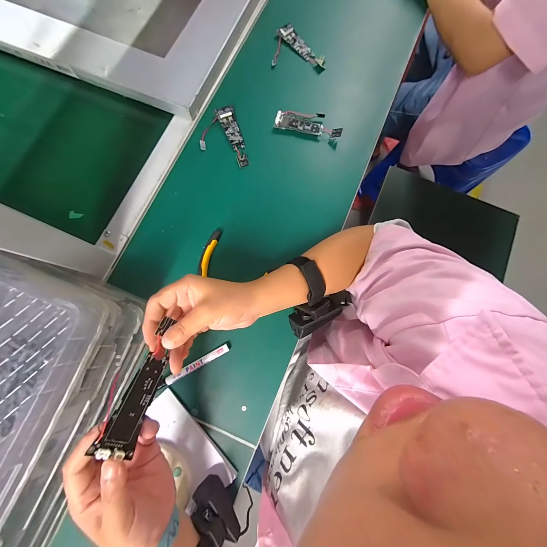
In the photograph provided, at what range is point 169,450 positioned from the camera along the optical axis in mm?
305

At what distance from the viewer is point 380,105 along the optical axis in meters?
0.426

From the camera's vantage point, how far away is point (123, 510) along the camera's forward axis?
186 mm

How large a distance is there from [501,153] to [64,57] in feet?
3.786

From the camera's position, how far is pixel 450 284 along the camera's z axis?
19.9cm

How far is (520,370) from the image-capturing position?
0.126 metres

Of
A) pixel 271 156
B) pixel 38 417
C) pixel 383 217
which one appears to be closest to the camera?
pixel 38 417

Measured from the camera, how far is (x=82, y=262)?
308mm

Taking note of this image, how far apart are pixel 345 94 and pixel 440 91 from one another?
1.294 feet

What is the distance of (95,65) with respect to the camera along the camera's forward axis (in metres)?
0.405

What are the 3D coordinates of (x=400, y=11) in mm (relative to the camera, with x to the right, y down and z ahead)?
(253, -520, 472)

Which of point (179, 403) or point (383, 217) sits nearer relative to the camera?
point (179, 403)

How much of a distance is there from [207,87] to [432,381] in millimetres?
510

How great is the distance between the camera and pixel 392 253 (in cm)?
27.4

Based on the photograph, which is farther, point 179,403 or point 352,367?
point 179,403

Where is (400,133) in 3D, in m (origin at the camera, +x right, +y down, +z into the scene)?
(0.413, -0.454, 0.770)

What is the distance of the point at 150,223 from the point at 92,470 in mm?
304

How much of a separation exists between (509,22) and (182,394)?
0.788 metres

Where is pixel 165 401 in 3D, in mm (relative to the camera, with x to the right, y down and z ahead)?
(-145, 173, 320)

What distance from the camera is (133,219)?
376 millimetres

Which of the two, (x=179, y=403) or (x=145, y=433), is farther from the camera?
(x=179, y=403)

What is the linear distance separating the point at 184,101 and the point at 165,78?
61mm

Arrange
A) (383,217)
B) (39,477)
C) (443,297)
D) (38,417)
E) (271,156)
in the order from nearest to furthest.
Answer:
(443,297) < (38,417) < (39,477) < (271,156) < (383,217)
